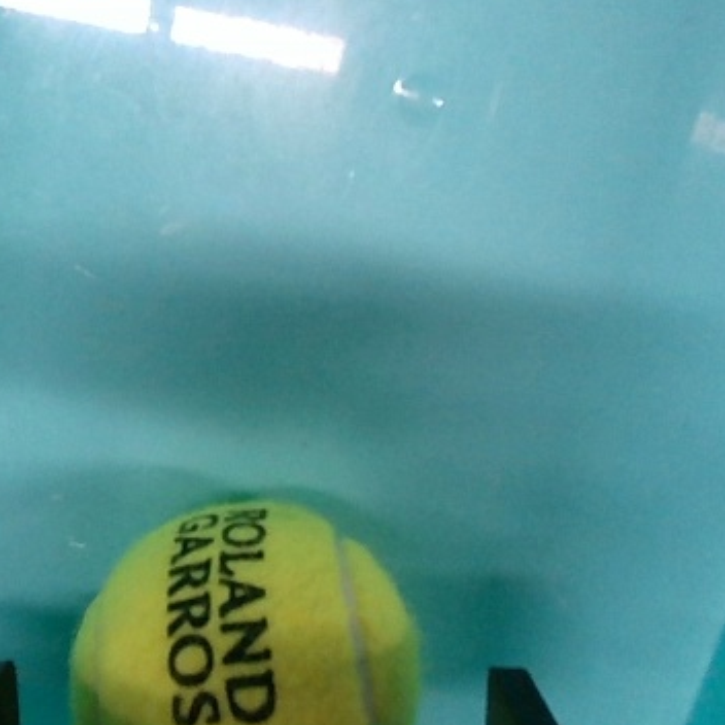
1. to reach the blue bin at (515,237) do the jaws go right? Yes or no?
Yes
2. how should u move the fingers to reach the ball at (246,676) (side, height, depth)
0.001 m left, then 0.015 m up, then 0.026 m back
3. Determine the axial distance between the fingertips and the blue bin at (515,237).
Approximately 0.015 m
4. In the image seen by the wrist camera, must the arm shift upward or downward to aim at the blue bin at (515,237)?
Up
